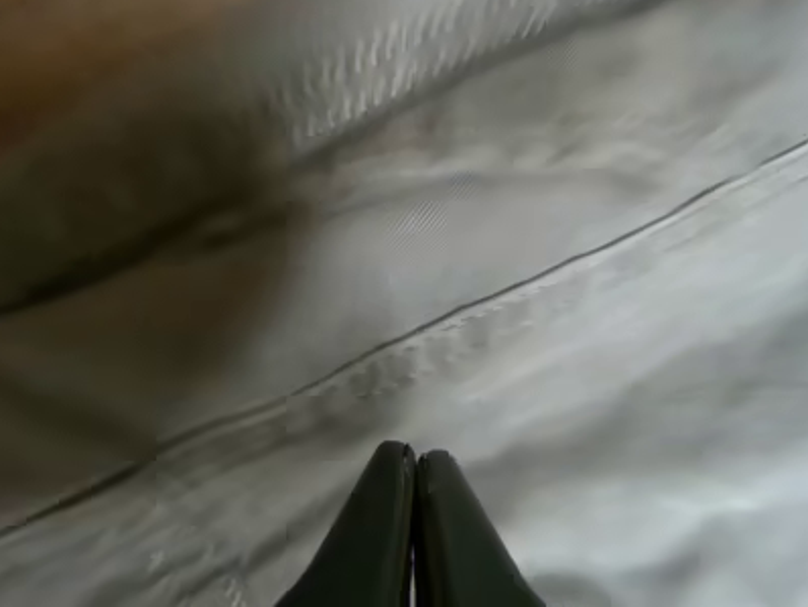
**Question:** how far till the fingertips are even with the grey fabric at column 662, row 275
**Answer:** 0.052 meters

**Question:** what in-plane offset gets the end effector aligned with the grey fabric at column 662, row 275 in the wrist cam view
**Answer:** right: 0.053 meters and up: 0.005 meters

